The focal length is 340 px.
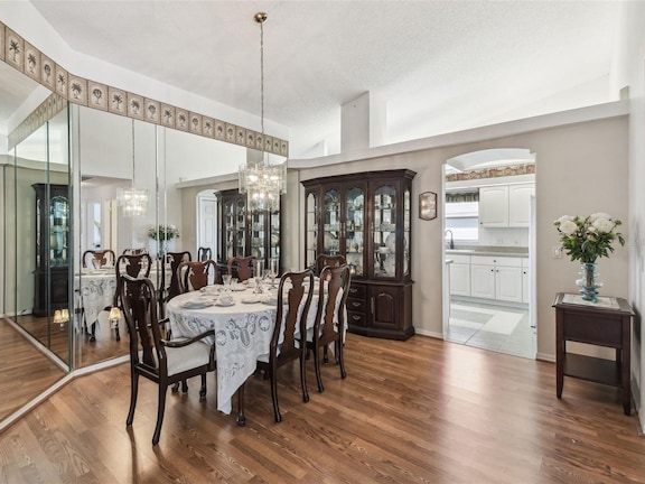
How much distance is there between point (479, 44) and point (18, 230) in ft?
16.1

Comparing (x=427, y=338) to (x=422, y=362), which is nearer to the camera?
(x=422, y=362)

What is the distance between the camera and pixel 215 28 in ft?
9.46

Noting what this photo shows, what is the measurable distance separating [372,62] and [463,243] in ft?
15.3

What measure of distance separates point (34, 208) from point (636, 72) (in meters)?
5.14

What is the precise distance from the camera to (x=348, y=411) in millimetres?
2488

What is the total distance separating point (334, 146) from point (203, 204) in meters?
3.13

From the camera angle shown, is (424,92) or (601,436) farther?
(424,92)

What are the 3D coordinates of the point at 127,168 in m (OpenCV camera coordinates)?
(-2.04, -0.76, 3.51)

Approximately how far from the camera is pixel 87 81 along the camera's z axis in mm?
3145

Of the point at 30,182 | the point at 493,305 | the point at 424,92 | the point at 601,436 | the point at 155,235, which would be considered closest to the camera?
the point at 601,436

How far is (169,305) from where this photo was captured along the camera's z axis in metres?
2.59

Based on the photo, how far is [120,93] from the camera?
3396 mm

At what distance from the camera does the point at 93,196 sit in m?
3.21

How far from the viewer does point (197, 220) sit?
4.25 meters

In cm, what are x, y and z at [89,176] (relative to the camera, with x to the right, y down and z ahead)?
(-221, -62, 317)

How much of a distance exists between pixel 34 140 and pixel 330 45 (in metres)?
2.84

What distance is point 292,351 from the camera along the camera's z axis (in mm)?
2633

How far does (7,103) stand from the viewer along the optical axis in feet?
8.16

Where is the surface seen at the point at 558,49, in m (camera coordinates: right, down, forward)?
(2.69, -2.19, 3.98)

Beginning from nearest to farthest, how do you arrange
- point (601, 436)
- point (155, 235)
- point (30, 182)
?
point (601, 436) → point (30, 182) → point (155, 235)

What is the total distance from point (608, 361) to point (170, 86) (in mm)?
5053
